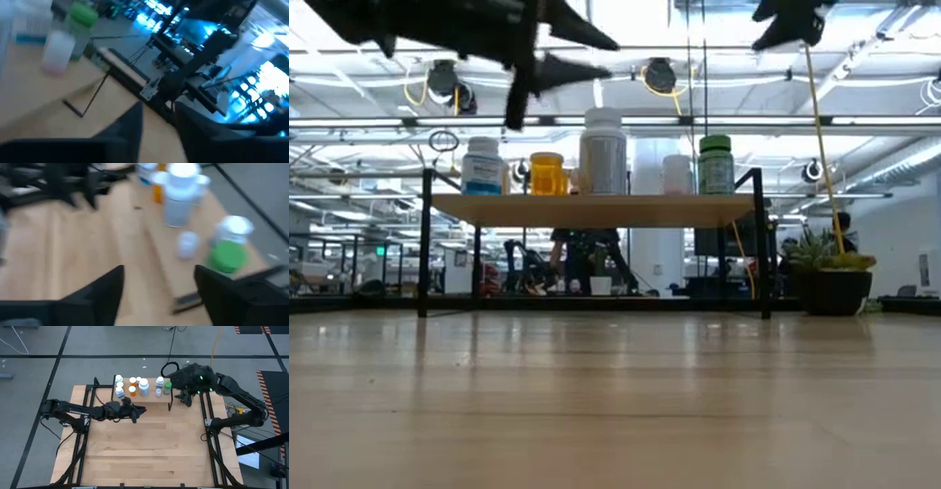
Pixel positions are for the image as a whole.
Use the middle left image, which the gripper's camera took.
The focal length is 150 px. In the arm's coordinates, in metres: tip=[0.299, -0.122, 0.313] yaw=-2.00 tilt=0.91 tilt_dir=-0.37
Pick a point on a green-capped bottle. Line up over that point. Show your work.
Green-capped bottle: at (227, 257)
Where the gripper would land: (158, 316)
Error right in the picture ≈ 0.105 m
Error up in the picture ≈ 0.057 m
Picture right, in the arm's axes = (cos(yaw), sin(yaw)) = (cos(-2.00), sin(-2.00)) = (-0.416, -0.909)
Picture up, in the arm's axes = (-sin(yaw), cos(yaw)) = (0.909, -0.416)
Move = error right · picture right + error up · picture up = 0.105 · (-0.416, -0.909) + 0.057 · (0.909, -0.416) = (0.008, -0.119) m
Goal = tip + move = (0.299, -0.122) + (0.008, -0.119) = (0.307, -0.241) m
Length of the move = √(0.008² + (-0.119)²) = 0.119 m
Lined up to begin with (within 0.02 m)? 0.119 ≥ 0.02, so no
